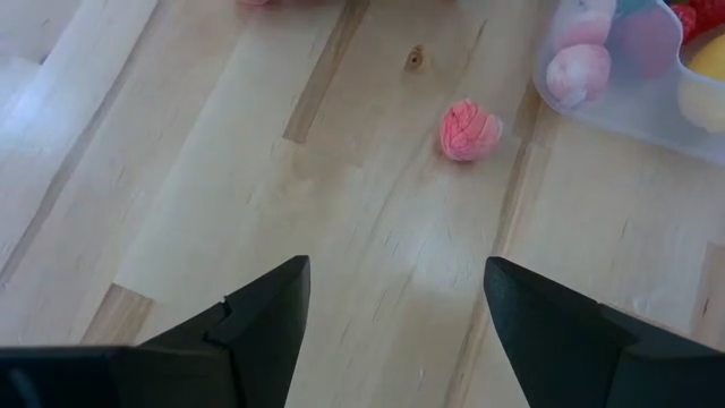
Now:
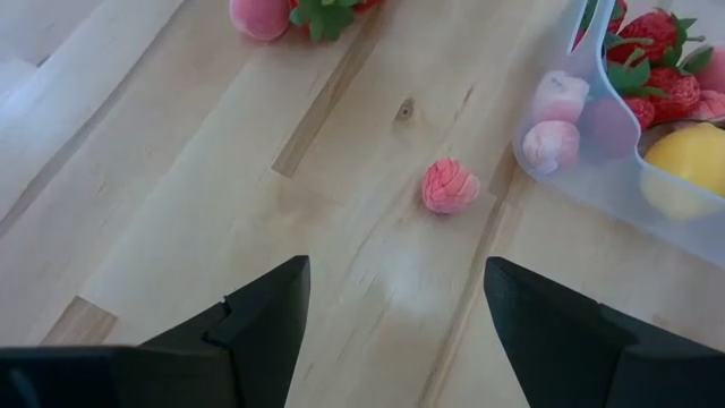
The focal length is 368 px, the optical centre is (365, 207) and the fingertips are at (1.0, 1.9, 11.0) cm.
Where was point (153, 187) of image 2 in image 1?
[169, 170]
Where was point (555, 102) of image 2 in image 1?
[578, 24]
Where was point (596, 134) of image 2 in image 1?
[630, 51]
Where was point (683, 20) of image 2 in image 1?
out of view
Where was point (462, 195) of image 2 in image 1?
[484, 138]
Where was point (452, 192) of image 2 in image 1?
[472, 136]
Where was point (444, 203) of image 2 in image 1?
[465, 149]
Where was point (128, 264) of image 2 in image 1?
[155, 248]
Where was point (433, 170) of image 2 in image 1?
[449, 116]
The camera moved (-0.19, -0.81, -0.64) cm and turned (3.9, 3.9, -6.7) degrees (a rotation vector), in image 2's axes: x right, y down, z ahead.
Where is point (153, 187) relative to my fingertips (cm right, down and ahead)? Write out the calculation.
Match in image 1: (169, 170)
Lens distortion: small
Without the rotation = (169, 170) rotated by (-3.9, -3.9, 6.7) degrees = (142, 169)
Shift in y = 169 - 187 = -18 px
Pixels from centre = 169 - 207 = -38 px
Depth = (focal length * move down - pixels from centre * move ahead) / shift = (368 * (-0.81) - (-38) * (-0.64)) / (-18) = (-298.08 - 24.32) / (-18) = -322.4 / (-18) = 17.9 cm
Right of the camera = (x - centre x) * depth / focal length = (153 - 365) * 17.9 / 368 = -10.3 cm
Down from the camera = (y - centre y) * depth / focal length = (187 - 207) * 17.9 / 368 = -1.0 cm
From the fingertips = (right, down, depth) - fingertips = (-10.3, -1.0, 17.9) - (1.0, 1.9, 11.0) = (-11.3, -2.9, 6.9) cm
Between the fingers? no
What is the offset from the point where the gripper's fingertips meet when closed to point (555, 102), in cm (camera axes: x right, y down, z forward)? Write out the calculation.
Match in image 1: (578, 24)
Lens distortion: small
Without the rotation = (578, 24) rotated by (-3.9, -3.9, 6.7) degrees = (557, 83)
Shift in y = 83 - 102 = -19 px
Pixels from centre = 83 - 207 = -124 px
Depth = (focal length * move down - pixels from centre * move ahead) / shift = (368 * (-0.81) - (-124) * (-0.64)) / (-19) = (-298.08 - 79.36) / (-19) = -377.44 / (-19) = 19.9 cm
Right of the camera = (x - centre x) * depth / focal length = (555 - 365) * 19.9 / 368 = 10.3 cm
Down from the camera = (y - centre y) * depth / focal length = (102 - 207) * 19.9 / 368 = -5.7 cm
From the fingertips = (right, down, depth) - fingertips = (10.3, -5.7, 19.9) - (1.0, 1.9, 11.0) = (9.3, -7.6, 8.9) cm
Between the fingers? no
